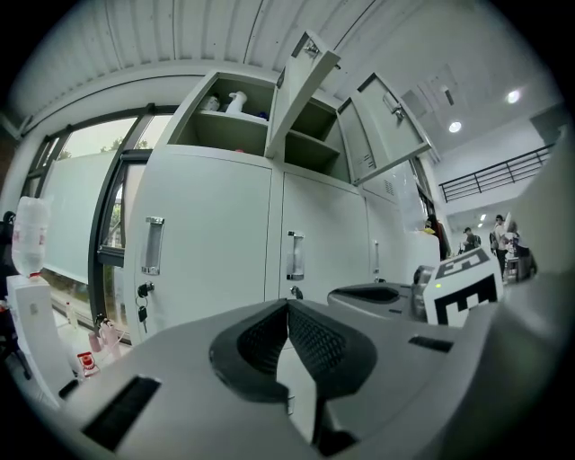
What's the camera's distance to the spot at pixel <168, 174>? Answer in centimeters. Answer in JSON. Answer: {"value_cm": 22.0}
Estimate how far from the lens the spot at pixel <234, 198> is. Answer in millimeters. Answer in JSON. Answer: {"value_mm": 267}
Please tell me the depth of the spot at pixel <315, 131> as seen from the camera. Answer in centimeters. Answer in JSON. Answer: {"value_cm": 62.4}
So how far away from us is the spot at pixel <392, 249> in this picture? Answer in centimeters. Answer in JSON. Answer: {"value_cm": 44.6}
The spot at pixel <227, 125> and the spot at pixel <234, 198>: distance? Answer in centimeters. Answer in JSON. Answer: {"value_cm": 34.0}
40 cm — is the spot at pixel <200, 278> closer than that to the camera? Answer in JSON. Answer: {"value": true}
